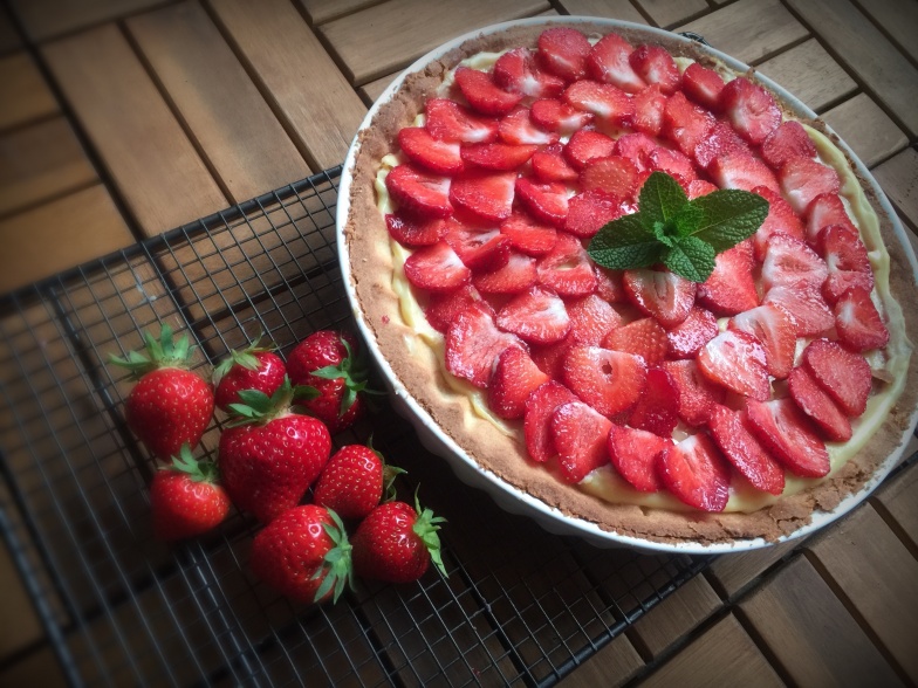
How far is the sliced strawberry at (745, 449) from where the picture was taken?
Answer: Roughly 0.451 m
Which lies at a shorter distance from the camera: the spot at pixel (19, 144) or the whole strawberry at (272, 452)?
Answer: The spot at pixel (19, 144)
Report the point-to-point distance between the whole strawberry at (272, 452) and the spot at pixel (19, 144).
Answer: Roughly 0.146 m
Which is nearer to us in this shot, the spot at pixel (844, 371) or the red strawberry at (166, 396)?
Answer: The red strawberry at (166, 396)
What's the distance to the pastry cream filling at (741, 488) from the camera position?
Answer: Roughly 0.449 m
